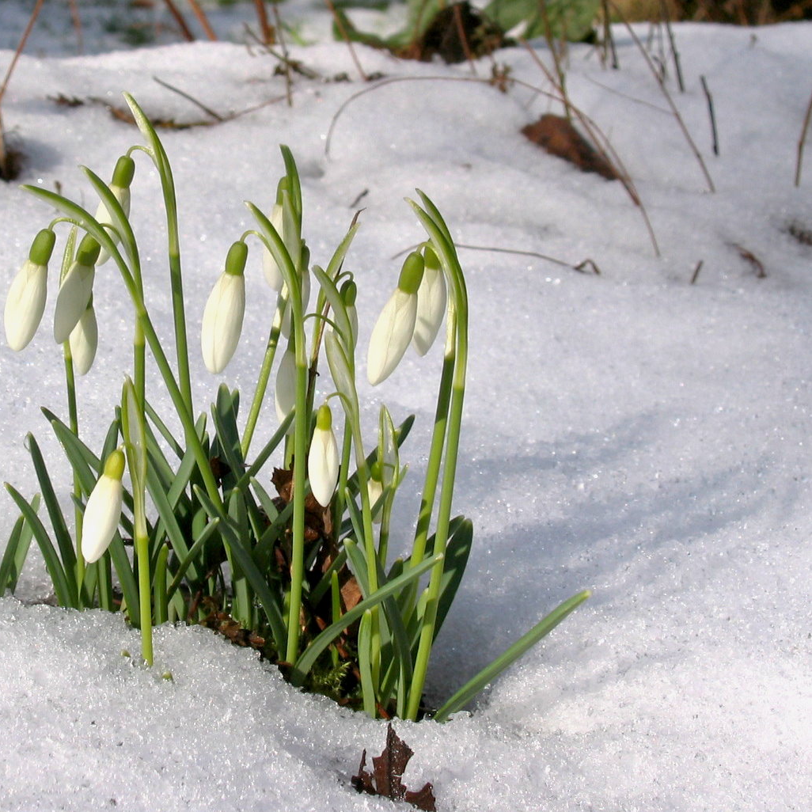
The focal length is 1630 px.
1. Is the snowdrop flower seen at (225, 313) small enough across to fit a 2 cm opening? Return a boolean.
true
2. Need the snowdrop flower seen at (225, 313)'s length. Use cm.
2.6 cm
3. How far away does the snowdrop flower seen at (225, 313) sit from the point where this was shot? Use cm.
31.6 cm
